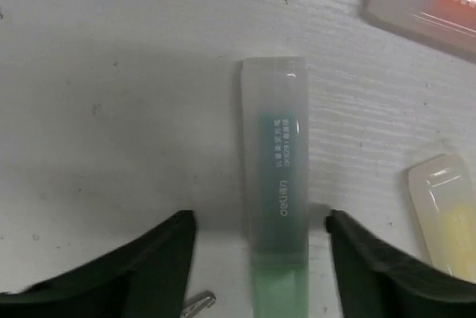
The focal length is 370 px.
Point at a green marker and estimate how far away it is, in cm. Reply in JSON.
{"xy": [275, 82], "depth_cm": 13.0}
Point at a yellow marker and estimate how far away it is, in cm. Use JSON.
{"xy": [440, 189], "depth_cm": 14.5}
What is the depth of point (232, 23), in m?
0.126
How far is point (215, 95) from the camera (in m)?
0.134
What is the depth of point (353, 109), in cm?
13.8
